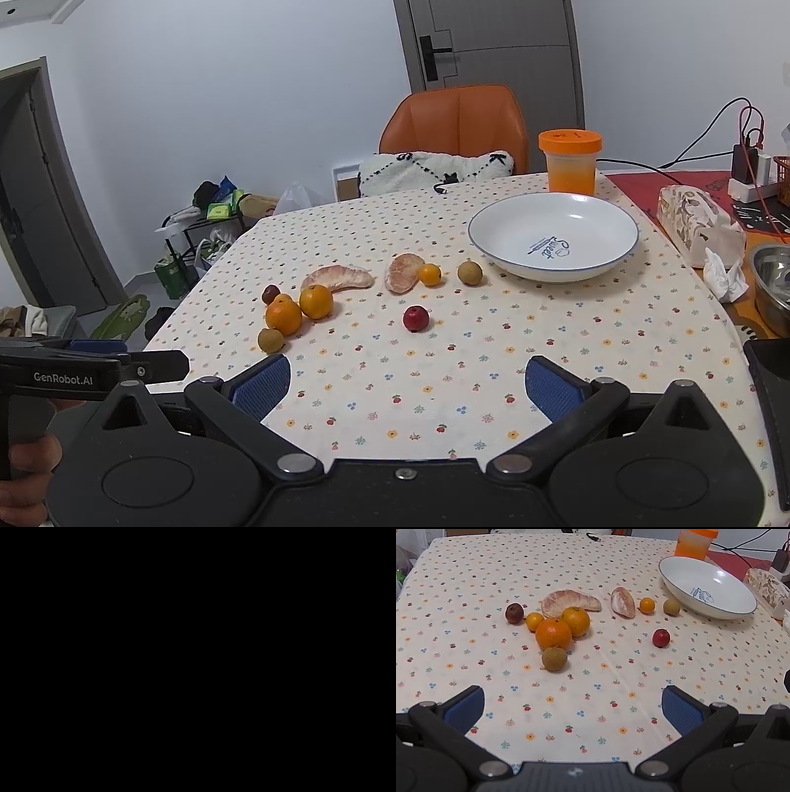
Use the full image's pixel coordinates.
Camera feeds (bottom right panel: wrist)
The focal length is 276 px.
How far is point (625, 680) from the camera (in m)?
0.299
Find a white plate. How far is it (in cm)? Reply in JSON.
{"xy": [725, 583], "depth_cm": 50.4}
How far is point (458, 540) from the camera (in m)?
0.558
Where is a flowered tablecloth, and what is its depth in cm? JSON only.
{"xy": [511, 561], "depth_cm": 49.3}
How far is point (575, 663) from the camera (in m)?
0.310
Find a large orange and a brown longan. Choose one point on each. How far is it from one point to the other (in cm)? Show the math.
Large orange: at (554, 634), depth ≈ 30.2 cm
Brown longan: at (554, 658), depth ≈ 28.7 cm
Difference in the image plane ≈ 2.6 cm
Depth difference = 30.2 − 28.7 = 1.5 cm
Total distance = √(difference in the image plane² + depth difference²) = √(2.6² + 1.5²) = 3.0 cm
